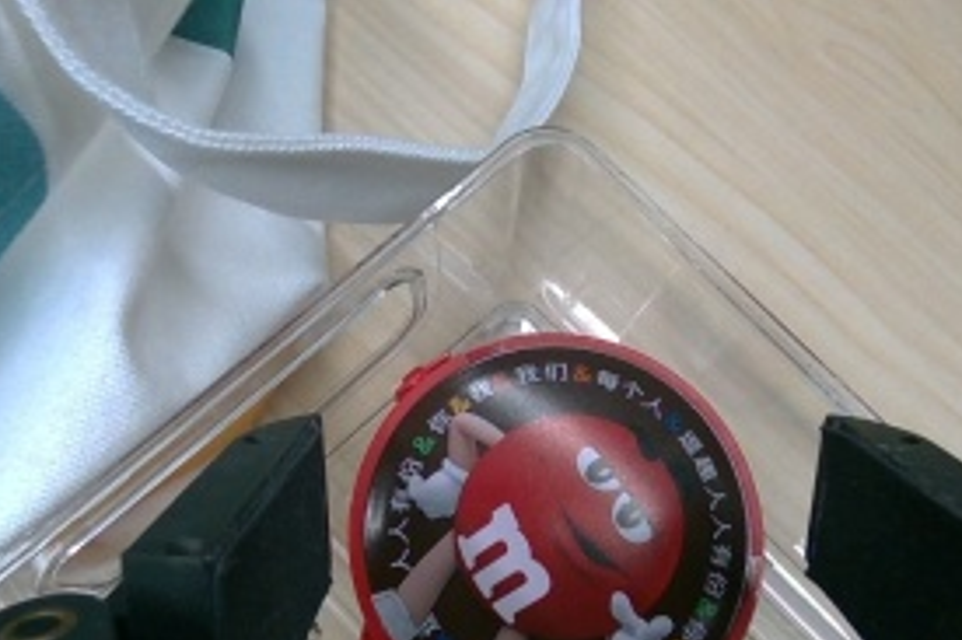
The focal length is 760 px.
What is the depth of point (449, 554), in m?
0.113
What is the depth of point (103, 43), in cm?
11.9
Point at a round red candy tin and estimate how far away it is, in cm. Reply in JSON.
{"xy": [554, 529], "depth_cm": 11.5}
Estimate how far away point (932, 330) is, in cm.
22.0
